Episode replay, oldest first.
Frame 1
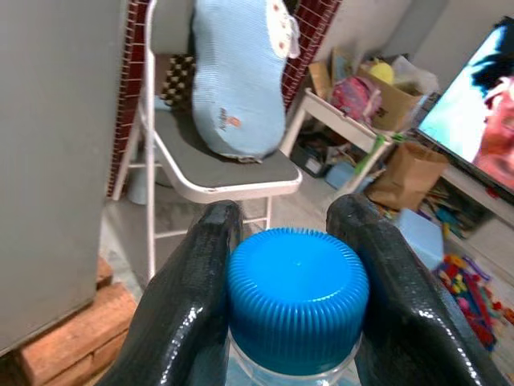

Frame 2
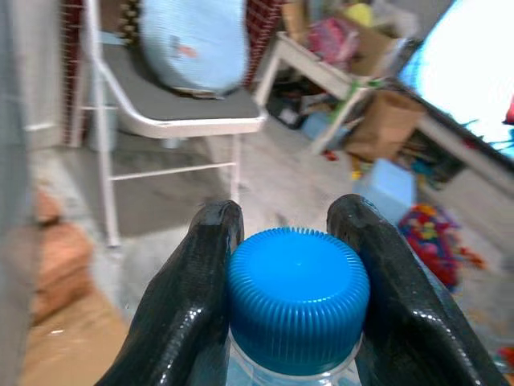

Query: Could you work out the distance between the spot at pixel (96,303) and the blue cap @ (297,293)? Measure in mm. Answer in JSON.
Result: {"answer_mm": 879}
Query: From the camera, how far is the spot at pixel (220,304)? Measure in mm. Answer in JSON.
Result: {"answer_mm": 62}
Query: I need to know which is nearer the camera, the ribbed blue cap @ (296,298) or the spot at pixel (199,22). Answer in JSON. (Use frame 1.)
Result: {"answer": "ribbed blue cap @ (296,298)"}
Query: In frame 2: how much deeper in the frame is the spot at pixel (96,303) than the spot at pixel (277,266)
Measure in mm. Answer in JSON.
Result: {"answer_mm": 733}
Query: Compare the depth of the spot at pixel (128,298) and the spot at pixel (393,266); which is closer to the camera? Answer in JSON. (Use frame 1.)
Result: {"answer": "spot at pixel (393,266)"}
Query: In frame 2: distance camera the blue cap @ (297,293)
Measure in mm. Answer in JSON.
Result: {"answer_mm": 61}
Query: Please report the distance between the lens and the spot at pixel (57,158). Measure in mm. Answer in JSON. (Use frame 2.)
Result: {"answer_mm": 1037}
